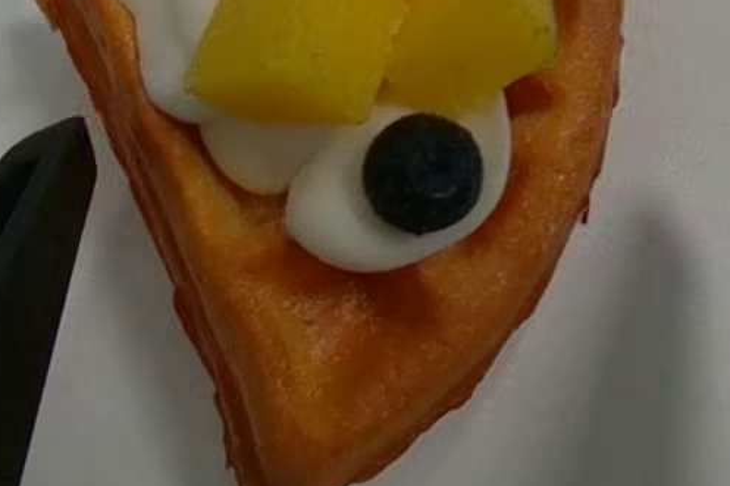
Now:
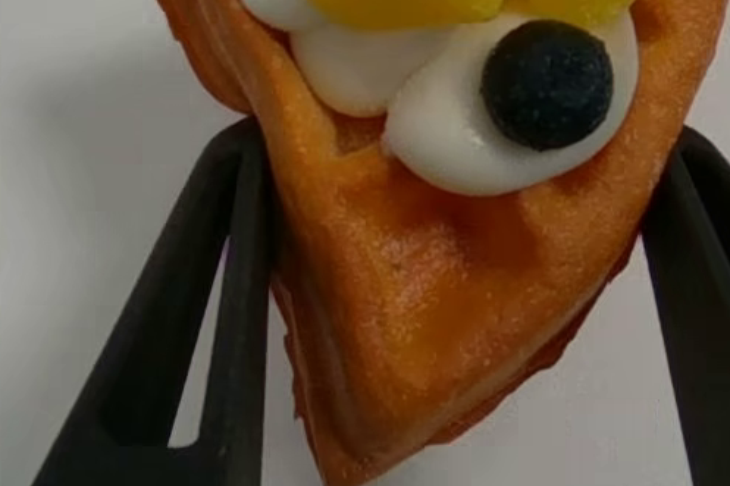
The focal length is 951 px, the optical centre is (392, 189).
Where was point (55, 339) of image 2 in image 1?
out of view
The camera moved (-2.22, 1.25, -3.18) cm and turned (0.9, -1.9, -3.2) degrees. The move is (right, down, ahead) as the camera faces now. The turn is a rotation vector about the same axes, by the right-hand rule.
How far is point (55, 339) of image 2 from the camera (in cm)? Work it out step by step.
In image 1: out of view, so can't triangulate
Depth by eye ≈ 18.6 cm
